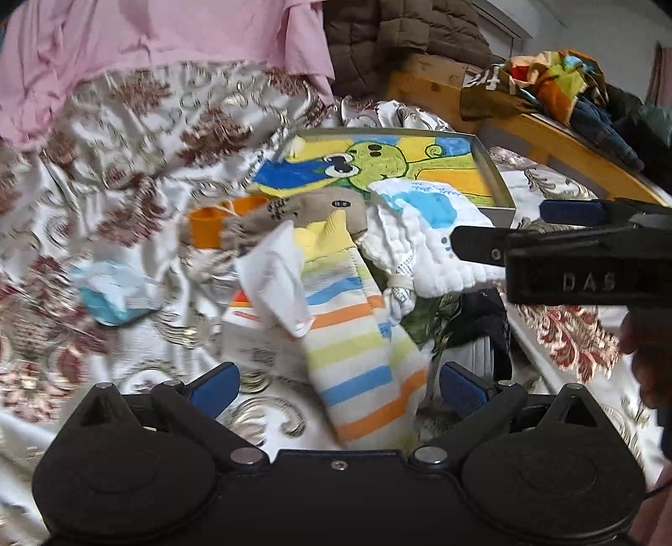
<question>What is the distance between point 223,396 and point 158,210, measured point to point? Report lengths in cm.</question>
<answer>About 36.2 cm.</answer>
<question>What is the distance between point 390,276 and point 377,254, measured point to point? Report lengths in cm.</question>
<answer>About 2.0 cm.</answer>
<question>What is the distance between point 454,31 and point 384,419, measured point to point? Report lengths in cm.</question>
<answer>About 105.5 cm.</answer>
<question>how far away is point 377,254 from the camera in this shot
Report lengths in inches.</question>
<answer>Around 9.2 in.</answer>
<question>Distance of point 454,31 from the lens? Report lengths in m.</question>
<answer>It's about 0.672 m away.</answer>
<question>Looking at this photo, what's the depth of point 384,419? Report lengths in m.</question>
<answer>Looks like 0.170 m.</answer>
